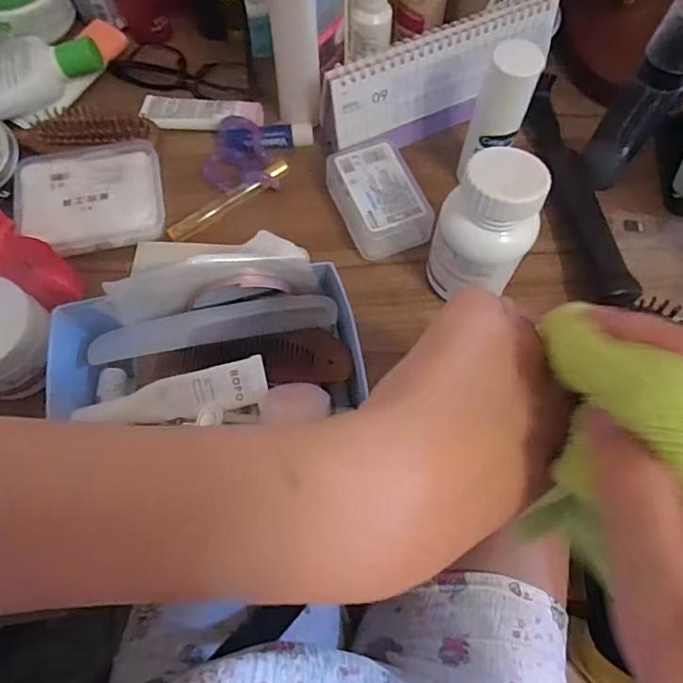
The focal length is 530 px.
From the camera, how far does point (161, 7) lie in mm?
507

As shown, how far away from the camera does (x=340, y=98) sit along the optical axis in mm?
410

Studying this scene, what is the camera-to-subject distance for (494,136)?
0.40 metres

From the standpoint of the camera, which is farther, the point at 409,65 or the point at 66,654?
the point at 66,654

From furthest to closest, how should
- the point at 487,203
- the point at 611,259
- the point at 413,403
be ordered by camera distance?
the point at 611,259
the point at 487,203
the point at 413,403

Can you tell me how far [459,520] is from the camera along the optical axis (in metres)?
0.17

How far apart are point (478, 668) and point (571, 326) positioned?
1.500ft

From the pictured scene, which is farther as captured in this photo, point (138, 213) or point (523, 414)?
point (138, 213)

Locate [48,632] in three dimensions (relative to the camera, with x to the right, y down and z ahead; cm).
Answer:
(-49.9, 49.6, 90.2)

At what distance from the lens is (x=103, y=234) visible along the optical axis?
42.0 cm

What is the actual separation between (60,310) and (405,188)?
262 mm

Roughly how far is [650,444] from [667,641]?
5.6 cm

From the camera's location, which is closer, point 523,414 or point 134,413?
point 523,414

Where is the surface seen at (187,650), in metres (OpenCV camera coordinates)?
(-0.146, 0.294, 0.503)

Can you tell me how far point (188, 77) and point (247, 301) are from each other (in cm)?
27.2

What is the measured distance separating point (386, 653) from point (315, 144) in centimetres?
49.9

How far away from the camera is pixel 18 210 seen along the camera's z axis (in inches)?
16.83

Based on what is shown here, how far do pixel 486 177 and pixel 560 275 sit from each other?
0.504 feet

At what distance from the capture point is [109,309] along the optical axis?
13.02 inches

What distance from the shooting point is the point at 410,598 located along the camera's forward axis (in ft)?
1.87

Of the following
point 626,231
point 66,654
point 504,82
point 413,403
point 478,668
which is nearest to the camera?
point 413,403

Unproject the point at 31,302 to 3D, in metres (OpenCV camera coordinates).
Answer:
(-0.208, -0.026, 0.356)

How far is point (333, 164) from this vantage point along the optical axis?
0.43 metres
